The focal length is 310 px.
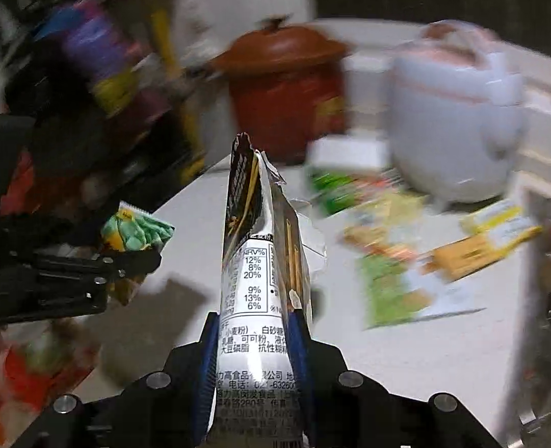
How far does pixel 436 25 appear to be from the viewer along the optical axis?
0.32m

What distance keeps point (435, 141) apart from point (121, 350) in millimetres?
417

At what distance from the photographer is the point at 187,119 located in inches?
33.25

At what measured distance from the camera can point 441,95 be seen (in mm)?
287

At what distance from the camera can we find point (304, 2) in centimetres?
58.8

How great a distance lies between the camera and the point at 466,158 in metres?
0.31

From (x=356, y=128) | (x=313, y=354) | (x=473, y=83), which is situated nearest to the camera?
(x=313, y=354)

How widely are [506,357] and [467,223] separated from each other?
180 mm

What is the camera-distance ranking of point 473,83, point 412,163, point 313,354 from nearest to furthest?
point 313,354 < point 473,83 < point 412,163

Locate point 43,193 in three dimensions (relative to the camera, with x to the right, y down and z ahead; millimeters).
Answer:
(-843, -129, 915)

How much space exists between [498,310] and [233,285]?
0.29 meters

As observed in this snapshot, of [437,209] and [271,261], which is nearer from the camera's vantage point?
[271,261]

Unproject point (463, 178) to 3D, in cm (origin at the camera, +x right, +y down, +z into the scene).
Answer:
(22.6, -5.7, 32.7)

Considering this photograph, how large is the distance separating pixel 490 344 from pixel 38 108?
0.83 metres

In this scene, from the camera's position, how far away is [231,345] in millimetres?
100

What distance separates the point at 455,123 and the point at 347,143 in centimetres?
16.3

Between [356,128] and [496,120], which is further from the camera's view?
[356,128]

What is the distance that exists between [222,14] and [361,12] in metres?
0.31

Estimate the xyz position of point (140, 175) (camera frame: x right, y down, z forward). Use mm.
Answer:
(-394, -148, 855)

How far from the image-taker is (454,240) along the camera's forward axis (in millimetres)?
339

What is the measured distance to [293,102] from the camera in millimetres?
430

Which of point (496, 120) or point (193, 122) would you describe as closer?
point (496, 120)

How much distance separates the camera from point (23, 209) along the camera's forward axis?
0.85 meters
